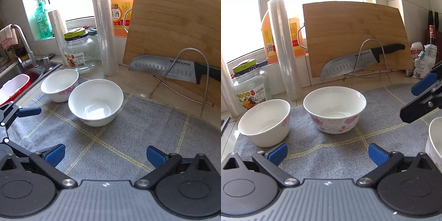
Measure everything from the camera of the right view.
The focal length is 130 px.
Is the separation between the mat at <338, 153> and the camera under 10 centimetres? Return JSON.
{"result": false}

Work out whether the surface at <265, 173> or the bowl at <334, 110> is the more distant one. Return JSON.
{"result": "bowl at <334, 110>"}

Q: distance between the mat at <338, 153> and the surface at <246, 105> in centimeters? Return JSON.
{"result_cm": 27.3}

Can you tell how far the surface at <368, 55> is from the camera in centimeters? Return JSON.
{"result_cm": 33.0}

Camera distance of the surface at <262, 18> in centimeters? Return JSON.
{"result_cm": 32.8}

